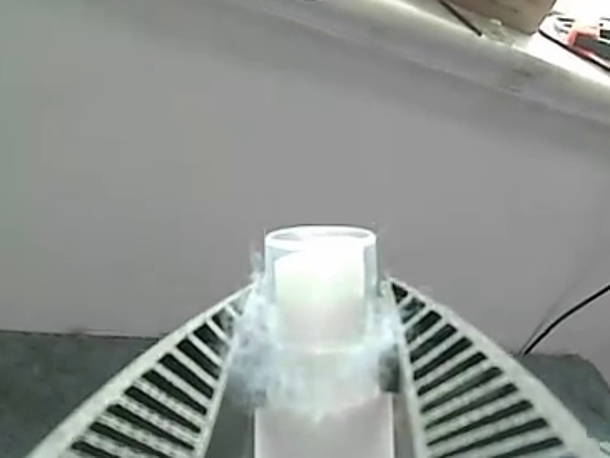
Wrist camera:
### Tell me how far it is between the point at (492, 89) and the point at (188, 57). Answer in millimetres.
208 mm

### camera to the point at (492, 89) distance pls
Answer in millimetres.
497 mm

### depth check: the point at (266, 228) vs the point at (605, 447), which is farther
The point at (605, 447)

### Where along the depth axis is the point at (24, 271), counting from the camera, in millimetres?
450 mm

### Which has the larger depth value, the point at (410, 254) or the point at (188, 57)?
The point at (410, 254)

